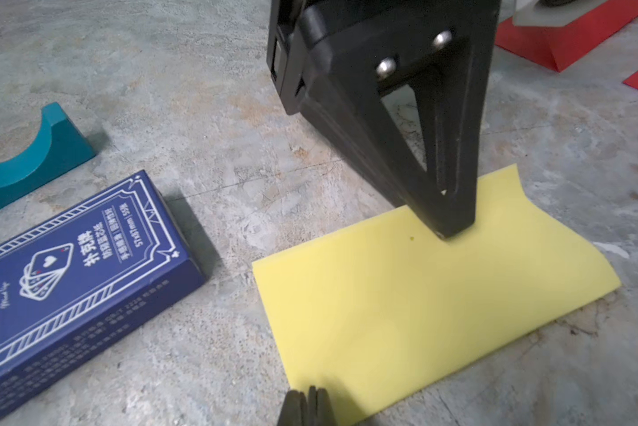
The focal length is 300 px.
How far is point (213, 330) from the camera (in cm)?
11.7
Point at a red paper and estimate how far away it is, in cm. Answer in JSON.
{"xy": [550, 46], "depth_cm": 17.8}
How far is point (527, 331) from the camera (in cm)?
10.3
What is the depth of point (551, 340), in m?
0.101
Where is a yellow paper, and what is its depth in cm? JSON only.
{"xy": [390, 304], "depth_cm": 11.1}
